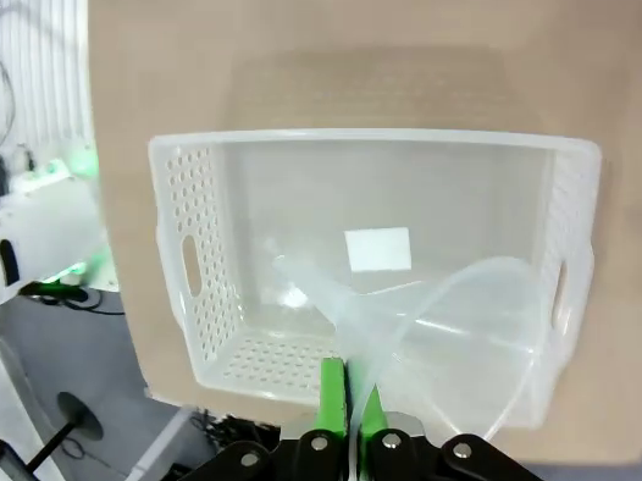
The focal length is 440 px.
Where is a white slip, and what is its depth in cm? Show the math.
Pixel: (378, 248)
Edge pixels: (347, 251), (408, 248)
Size in pixels = √((408 − 347)² + (251 − 248)²) = 61 px
Real size ≈ 5.0 cm
Depth = focal length × real size ÷ size in pixels = 440 × 5.0 ÷ 61 = 36.1 cm
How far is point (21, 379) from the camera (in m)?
2.234
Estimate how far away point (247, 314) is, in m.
0.418
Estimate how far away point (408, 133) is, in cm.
26.0
